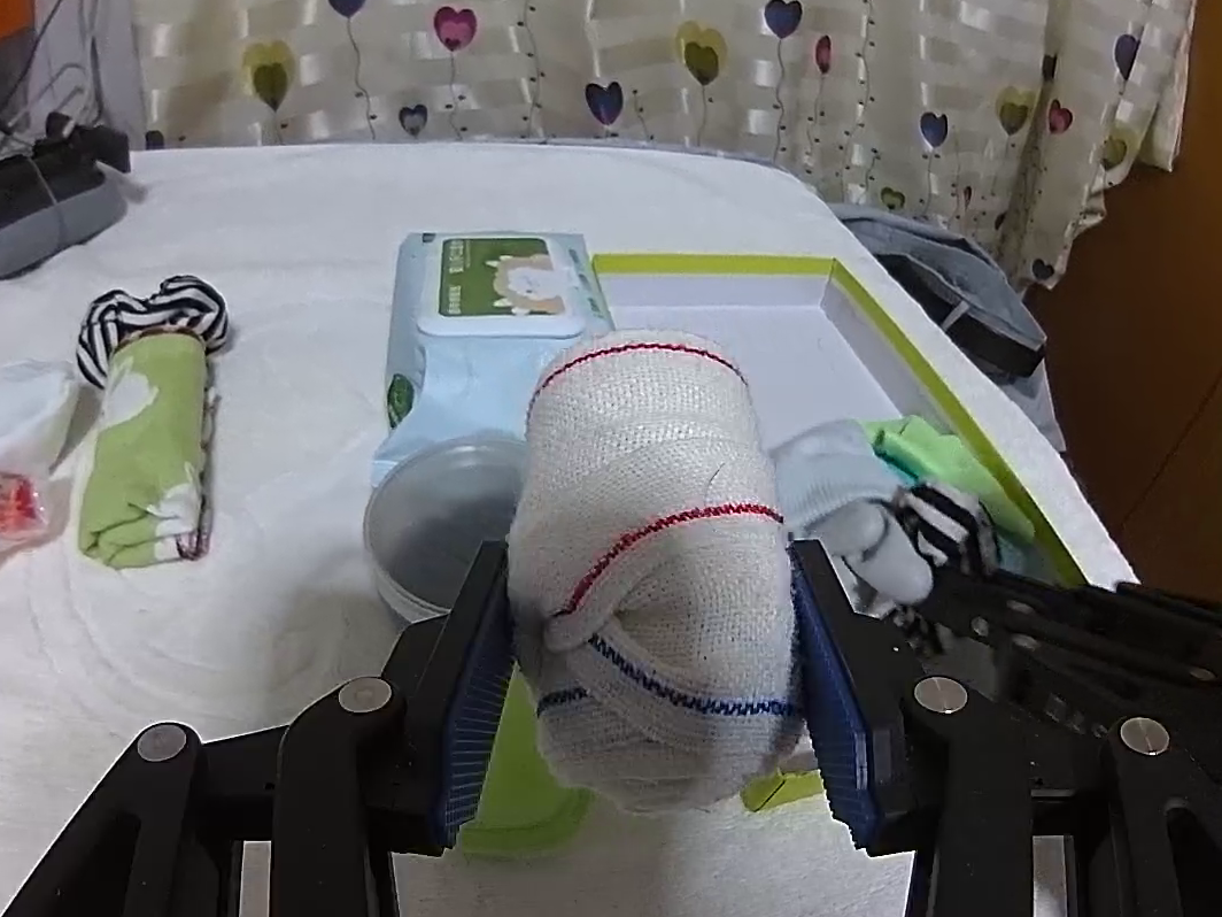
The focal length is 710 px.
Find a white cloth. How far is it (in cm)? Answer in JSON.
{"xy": [650, 582], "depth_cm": 9.1}
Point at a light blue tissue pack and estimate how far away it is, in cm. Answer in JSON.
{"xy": [485, 307], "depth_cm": 25.8}
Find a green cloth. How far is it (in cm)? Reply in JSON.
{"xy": [140, 505], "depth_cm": 20.6}
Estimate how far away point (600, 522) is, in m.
0.098
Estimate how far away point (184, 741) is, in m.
0.062
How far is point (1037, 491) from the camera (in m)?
0.321
